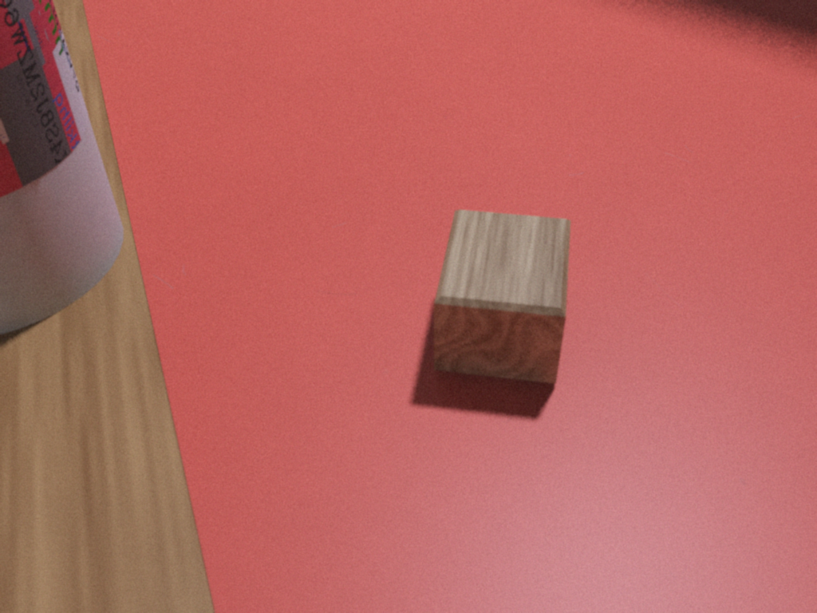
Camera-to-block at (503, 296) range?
approx. 196 millimeters

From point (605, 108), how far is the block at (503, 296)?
approx. 145 millimeters

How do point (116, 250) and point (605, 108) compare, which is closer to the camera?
point (116, 250)

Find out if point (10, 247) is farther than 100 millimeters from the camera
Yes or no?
yes

